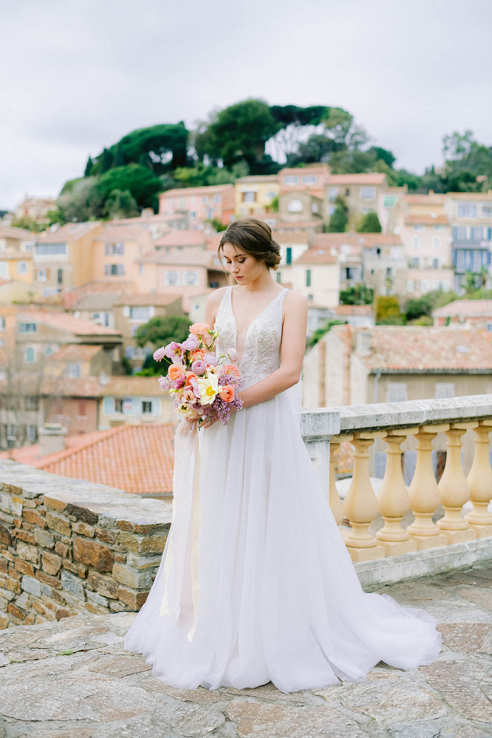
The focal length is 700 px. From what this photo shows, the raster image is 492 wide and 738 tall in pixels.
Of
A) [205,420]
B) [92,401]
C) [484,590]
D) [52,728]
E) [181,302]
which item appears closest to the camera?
[52,728]

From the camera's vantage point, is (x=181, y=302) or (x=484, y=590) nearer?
(x=484, y=590)

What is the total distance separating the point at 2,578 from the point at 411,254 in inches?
2416

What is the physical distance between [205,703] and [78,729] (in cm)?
46

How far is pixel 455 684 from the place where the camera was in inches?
102

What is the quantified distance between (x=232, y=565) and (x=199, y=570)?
147mm

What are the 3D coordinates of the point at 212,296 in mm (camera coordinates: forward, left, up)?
(3176, 151, 327)

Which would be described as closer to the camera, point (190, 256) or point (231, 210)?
point (190, 256)

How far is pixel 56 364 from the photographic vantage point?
46.1 metres

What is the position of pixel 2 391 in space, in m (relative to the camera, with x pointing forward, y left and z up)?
(43.31, 15.08, -1.42)

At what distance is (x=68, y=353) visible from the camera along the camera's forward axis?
47.0 meters

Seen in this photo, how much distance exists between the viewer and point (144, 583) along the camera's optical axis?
379cm

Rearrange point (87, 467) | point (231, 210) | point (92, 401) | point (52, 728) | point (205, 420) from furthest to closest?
point (231, 210), point (92, 401), point (87, 467), point (205, 420), point (52, 728)

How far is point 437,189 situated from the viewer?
253 ft

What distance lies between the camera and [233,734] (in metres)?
2.23

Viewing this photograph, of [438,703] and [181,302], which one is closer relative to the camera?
[438,703]

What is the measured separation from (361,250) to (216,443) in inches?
2259

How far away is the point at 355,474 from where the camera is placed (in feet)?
12.1

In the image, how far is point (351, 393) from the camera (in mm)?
31562

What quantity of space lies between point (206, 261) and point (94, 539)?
54.6 meters

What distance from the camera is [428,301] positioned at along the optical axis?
5825 centimetres

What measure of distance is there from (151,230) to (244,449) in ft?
214

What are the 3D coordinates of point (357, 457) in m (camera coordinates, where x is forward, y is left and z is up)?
(3.72, -0.60, -0.47)
